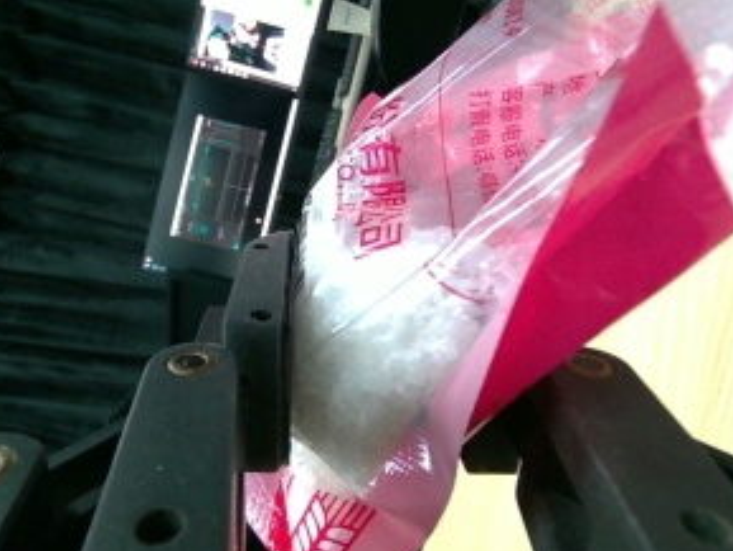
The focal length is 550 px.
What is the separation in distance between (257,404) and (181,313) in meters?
1.935

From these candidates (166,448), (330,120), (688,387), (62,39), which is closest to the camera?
(166,448)

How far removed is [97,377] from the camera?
2.144m

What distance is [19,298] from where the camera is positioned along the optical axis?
208.9cm

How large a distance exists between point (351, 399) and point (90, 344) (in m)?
2.348

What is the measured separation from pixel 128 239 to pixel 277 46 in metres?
0.955

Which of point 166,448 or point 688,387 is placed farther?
point 688,387

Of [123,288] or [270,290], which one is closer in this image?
[270,290]

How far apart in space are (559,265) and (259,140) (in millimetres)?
1754

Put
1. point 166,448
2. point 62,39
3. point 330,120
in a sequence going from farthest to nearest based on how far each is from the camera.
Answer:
point 62,39 → point 330,120 → point 166,448

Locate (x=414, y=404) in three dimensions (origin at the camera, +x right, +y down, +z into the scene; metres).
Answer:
(0.006, 0.017, 0.074)

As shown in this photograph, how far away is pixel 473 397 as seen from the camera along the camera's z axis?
70 mm

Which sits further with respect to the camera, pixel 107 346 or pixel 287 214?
pixel 107 346

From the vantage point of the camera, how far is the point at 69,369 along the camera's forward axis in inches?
83.99

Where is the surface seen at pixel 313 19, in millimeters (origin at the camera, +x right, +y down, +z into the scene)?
(-169, -796, 1708)

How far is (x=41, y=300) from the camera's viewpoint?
209.7 centimetres

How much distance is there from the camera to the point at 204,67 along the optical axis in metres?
1.699

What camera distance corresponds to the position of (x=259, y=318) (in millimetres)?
85

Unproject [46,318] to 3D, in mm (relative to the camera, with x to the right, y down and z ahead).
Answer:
(-1285, 173, 2106)

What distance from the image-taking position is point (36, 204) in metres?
2.050

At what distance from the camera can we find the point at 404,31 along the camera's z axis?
112.6 centimetres

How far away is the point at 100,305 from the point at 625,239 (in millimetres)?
2329
